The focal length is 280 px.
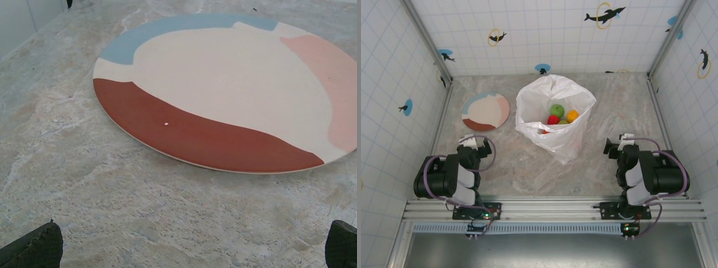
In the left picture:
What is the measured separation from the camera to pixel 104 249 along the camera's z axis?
14.1 centimetres

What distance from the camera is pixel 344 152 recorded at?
0.600 ft

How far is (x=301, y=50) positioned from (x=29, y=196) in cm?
28.4

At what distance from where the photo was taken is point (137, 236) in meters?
0.146

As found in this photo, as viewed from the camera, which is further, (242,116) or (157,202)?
(242,116)

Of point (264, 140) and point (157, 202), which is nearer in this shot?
point (157, 202)

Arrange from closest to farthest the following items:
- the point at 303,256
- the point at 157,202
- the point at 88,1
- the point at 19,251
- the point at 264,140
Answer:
the point at 19,251 < the point at 303,256 < the point at 157,202 < the point at 264,140 < the point at 88,1

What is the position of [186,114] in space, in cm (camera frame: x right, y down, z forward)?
(0.6, -1.5, 21.1)

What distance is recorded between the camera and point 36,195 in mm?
164

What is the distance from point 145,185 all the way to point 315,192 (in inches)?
4.19

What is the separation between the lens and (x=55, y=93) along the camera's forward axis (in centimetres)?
23.7

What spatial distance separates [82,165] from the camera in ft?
0.593

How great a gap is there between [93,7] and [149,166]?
291 millimetres

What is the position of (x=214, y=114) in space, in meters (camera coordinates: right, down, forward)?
(0.028, -0.015, 0.213)

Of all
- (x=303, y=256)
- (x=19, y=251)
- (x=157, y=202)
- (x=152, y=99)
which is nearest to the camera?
(x=19, y=251)

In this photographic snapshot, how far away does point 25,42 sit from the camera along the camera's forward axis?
15.28 inches

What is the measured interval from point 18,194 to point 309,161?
0.182m

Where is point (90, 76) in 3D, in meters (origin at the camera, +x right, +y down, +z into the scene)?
(-0.080, -0.053, 0.256)

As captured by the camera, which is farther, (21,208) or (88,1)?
(88,1)

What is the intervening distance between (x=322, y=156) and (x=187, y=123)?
9.6 centimetres

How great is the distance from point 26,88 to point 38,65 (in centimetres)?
3.9

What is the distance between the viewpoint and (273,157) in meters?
0.179

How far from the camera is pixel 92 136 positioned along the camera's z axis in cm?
20.0
